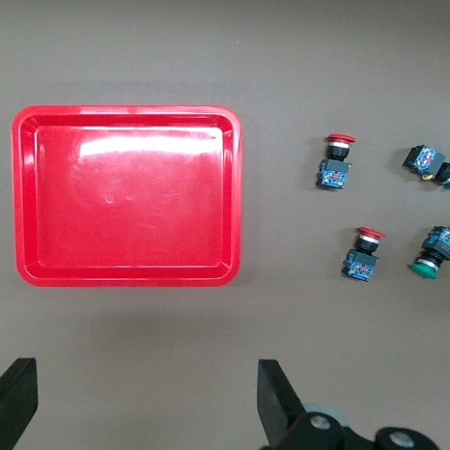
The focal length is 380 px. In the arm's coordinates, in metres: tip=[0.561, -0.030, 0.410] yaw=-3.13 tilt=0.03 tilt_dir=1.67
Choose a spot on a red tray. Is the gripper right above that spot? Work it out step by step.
Red tray: pixel (128, 190)
Spot straight below the gripper: (165, 236)
Offset right in the image: about -0.053 m
Offset up in the image: about 0.071 m
Image right, in the arm's axes = (cos(yaw), sin(yaw)) = (cos(-3.13), sin(-3.13)) = (-1.000, -0.012)
Image up, in the arm's axes = (-sin(yaw), cos(yaw)) = (0.012, -1.000)
Move = offset right * image right + offset up * image up = -0.053 * (-1.000, -0.012) + 0.071 * (0.012, -1.000) = (0.054, -0.070) m
Target = tip + move = (0.561, -0.030) + (0.054, -0.070) = (0.615, -0.100) m
Distance to move = sqrt(0.054^2 + (-0.070)^2) = 0.088 m
Lined up (within 0.02 m)? 0.088 >= 0.02, so no
